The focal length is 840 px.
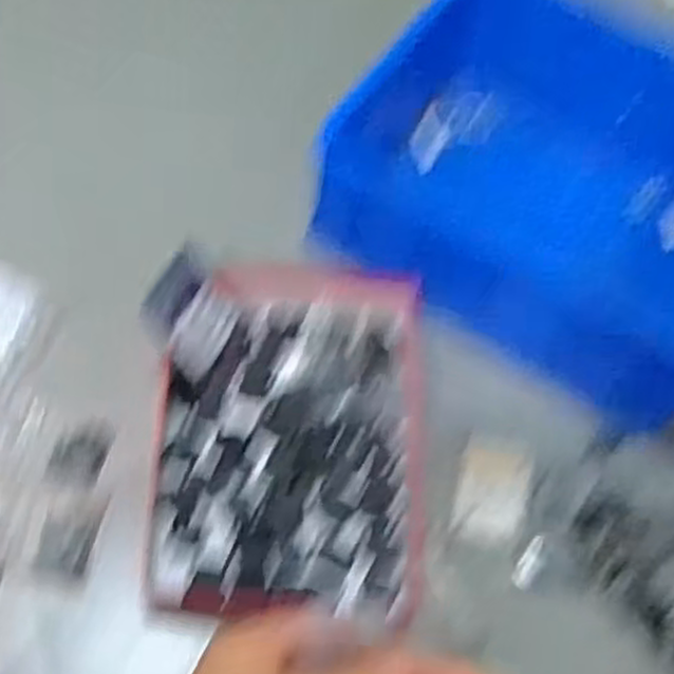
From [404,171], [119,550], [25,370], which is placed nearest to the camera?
[119,550]

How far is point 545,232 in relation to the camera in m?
1.007

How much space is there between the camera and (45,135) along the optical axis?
144.4 centimetres

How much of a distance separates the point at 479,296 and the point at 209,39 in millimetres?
820

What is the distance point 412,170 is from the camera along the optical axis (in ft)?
3.160

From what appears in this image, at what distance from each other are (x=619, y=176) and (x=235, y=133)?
2.472ft

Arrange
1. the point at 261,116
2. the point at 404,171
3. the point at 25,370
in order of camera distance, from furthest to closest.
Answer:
1. the point at 261,116
2. the point at 404,171
3. the point at 25,370

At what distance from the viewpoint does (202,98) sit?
152.6 cm

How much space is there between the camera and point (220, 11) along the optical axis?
1495mm

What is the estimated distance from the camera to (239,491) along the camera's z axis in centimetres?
76.4

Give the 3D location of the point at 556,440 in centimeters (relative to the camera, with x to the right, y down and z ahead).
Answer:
(19.7, 10.2, 83.5)

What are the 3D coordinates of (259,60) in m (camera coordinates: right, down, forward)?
(-0.146, -0.451, 1.536)

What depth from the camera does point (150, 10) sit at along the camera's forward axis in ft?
4.796

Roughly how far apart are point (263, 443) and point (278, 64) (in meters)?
0.934

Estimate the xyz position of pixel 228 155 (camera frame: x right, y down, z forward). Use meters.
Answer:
(-0.201, -0.307, 1.554)

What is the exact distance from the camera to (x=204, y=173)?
154.5 cm

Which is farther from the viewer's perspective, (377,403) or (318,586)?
(377,403)

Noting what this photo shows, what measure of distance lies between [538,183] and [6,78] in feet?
2.963

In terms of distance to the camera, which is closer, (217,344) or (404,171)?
(217,344)

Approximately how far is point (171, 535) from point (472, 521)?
10.70 inches

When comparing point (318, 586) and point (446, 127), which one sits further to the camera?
point (446, 127)

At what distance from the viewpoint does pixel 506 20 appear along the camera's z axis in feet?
3.106

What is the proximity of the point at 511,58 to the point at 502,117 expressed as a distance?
0.054 meters
